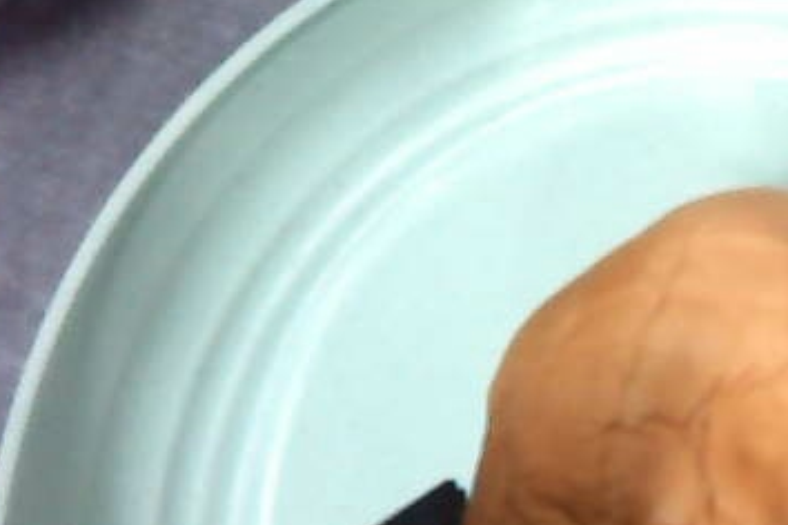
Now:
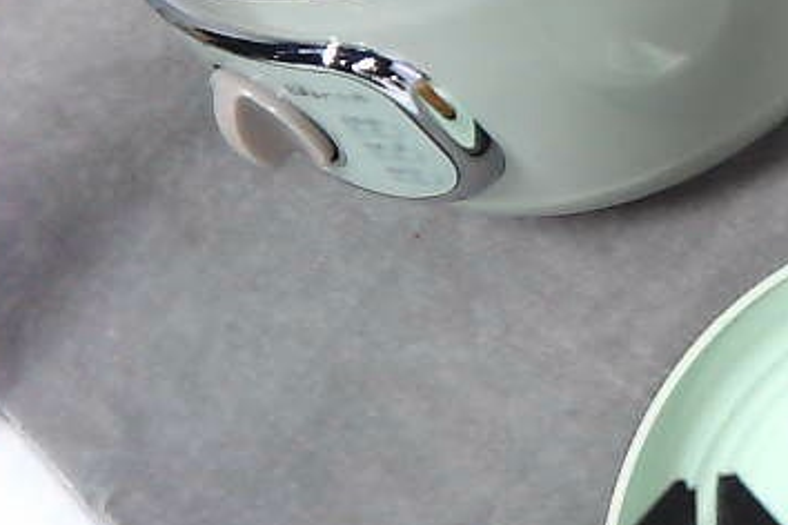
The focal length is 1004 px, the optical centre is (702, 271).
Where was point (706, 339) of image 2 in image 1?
[80, 264]
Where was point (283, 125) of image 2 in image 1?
out of view
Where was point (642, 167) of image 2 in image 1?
out of view
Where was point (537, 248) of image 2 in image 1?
out of view
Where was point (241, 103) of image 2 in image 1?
out of view
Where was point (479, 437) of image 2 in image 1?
out of view
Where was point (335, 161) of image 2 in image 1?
out of view
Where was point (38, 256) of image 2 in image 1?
out of view
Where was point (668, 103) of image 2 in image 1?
out of view
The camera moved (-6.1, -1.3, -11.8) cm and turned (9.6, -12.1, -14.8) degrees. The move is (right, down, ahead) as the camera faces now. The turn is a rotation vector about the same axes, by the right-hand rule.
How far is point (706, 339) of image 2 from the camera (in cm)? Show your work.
In image 1: (80, 264)
Lens distortion: small
Without the rotation = (80, 264) rotated by (-9.6, 12.1, 14.8) degrees = (340, 306)
Disparity in x = 340 - 706 = -366 px
Pixels from centre = 340 - 702 = -362 px
Depth = (focal length * move right - pixels from centre * move ahead) / disparity = (1004 * (-6.1) - (-362) * (-11.8)) / (-366) = (-6124.4 - 4271.6) / (-366) = -10396 / (-366) = 28.4 cm
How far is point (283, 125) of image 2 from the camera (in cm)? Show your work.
In image 1: out of view, so can't triangulate
Depth by eye ~ 27.9 cm
